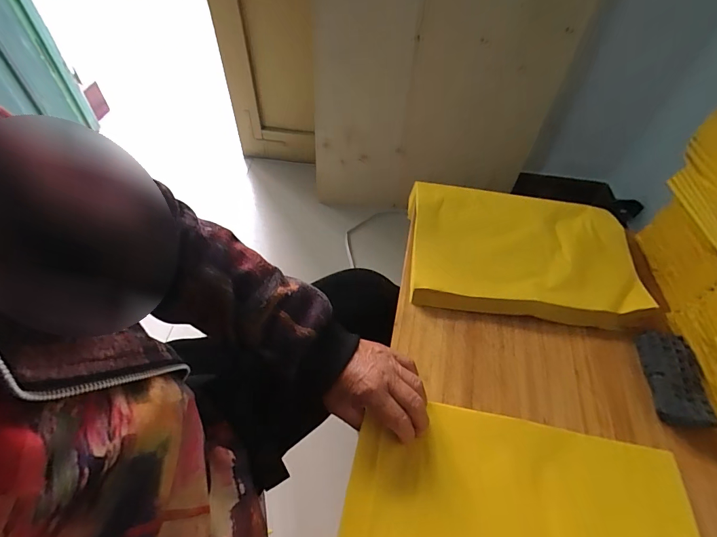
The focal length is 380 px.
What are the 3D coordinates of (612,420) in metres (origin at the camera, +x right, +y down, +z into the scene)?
(0.274, 0.164, 0.409)

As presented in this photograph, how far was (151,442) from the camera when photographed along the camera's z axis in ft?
0.694

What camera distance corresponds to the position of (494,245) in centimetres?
52.3

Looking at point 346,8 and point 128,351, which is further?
point 346,8

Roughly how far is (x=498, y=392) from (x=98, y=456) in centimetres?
37.0

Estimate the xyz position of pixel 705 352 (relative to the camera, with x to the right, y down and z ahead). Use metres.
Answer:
(0.398, 0.097, 0.435)

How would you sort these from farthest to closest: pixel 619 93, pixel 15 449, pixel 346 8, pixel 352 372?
1. pixel 619 93
2. pixel 346 8
3. pixel 352 372
4. pixel 15 449

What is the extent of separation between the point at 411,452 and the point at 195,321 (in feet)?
0.807

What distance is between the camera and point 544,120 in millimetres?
1035

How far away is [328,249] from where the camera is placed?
1.257 metres

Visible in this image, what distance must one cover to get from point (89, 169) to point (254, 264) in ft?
0.487

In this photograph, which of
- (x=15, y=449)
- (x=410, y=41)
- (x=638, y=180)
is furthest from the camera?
(x=638, y=180)

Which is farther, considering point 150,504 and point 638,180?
point 638,180

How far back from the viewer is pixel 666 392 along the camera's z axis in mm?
410

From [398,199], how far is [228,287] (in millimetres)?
913

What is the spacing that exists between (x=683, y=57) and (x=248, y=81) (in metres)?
1.132

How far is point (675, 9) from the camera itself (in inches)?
34.89

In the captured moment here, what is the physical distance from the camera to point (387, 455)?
0.367m

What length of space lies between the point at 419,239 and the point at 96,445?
431mm

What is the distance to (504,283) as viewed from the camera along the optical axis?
19.19 inches

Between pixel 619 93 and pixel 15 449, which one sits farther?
pixel 619 93

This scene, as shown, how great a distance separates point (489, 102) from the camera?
1024 millimetres

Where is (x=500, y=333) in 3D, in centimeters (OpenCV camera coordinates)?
(17.3, 8.0, 46.4)
